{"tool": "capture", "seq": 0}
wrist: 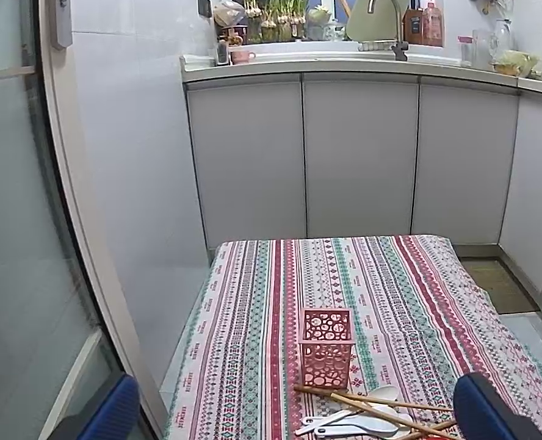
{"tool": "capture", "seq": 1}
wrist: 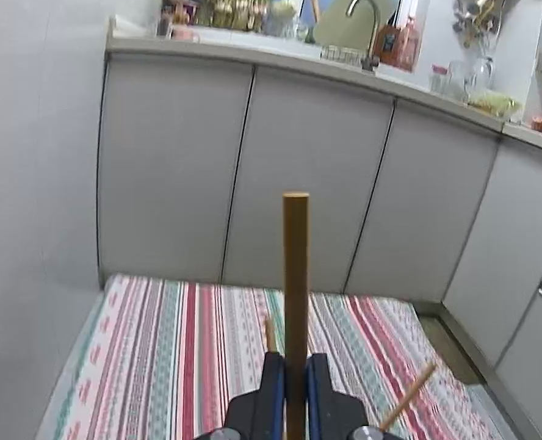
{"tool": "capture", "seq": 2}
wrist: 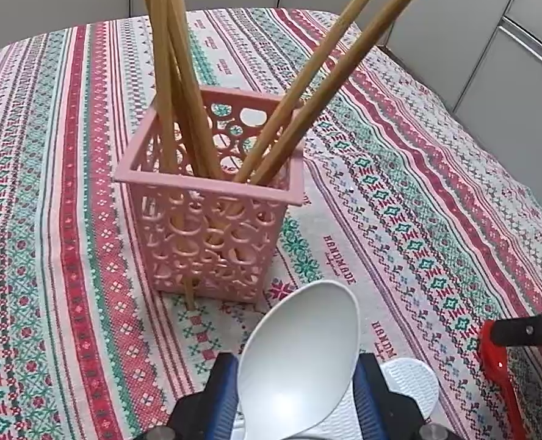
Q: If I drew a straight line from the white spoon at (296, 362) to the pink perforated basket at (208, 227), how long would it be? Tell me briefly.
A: I get 7.1 centimeters.
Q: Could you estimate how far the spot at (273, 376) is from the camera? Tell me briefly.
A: It's about 11.1 centimeters away.
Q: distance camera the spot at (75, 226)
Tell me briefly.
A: Roughly 22.2 centimeters from the viewpoint.
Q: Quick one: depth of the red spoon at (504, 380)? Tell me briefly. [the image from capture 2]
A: The depth is 19.6 centimeters.
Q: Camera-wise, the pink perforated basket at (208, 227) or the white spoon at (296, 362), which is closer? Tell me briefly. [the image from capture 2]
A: It looks like the white spoon is nearer.
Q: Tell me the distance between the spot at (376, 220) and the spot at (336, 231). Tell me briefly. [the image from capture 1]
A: Around 13.4 centimeters.
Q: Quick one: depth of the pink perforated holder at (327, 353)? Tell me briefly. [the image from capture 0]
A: Looks like 45.0 centimeters.
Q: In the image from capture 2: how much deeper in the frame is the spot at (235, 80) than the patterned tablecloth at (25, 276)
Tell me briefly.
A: By about 17.5 centimeters.
